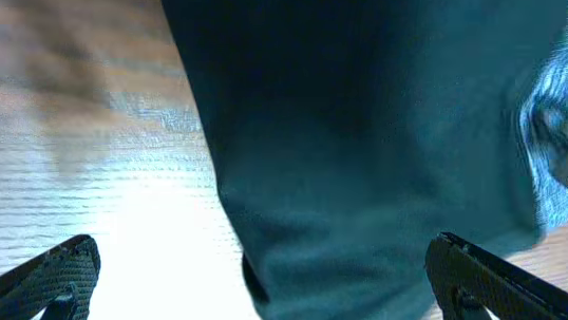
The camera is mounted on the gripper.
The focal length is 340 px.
For the jaws to reach the dark cloth at pixel <366, 98>, they need to travel 5.2cm to the right, 1.1cm up and 9.1cm forward.
